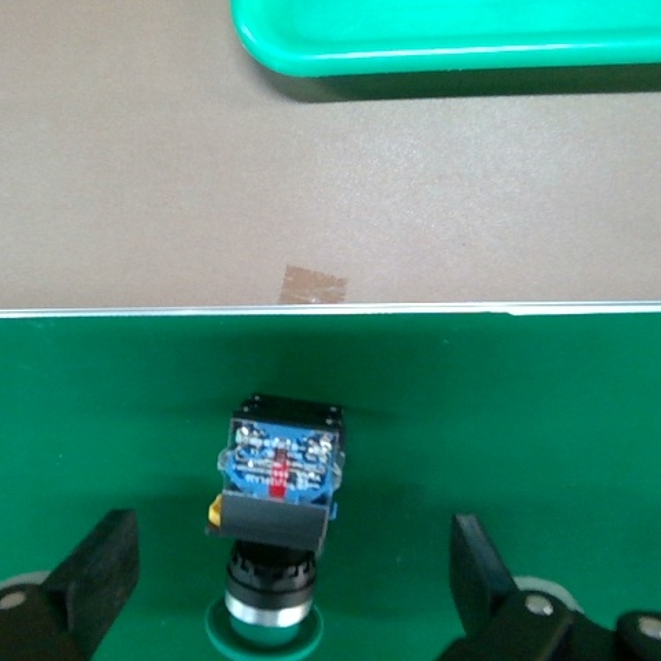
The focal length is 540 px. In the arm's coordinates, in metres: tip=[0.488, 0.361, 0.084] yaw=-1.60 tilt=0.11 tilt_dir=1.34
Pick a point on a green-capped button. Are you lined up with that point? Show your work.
Green-capped button: pixel (277, 530)
Going straight down, the gripper lands at: (298, 526)
Offset right in the picture ≈ -0.003 m
Offset up in the picture ≈ 0.005 m
Picture right, in the arm's axes = (cos(yaw), sin(yaw)) = (cos(-1.60), sin(-1.60)) = (-0.029, -1.000)
Picture up, in the arm's axes = (-sin(yaw), cos(yaw)) = (1.000, -0.029)
Move = offset right × picture right + offset up × picture up = -0.003 × (-0.029, -1.000) + 0.005 × (1.000, -0.029) = (0.005, 0.003) m
New position = tip + move = (0.488, 0.361) + (0.005, 0.003) = (0.493, 0.364) m
Distance to move = √(0.005² + 0.003²) = 0.006 m
Lined up (within 0.02 m)? 0.006 < 0.02, so yes
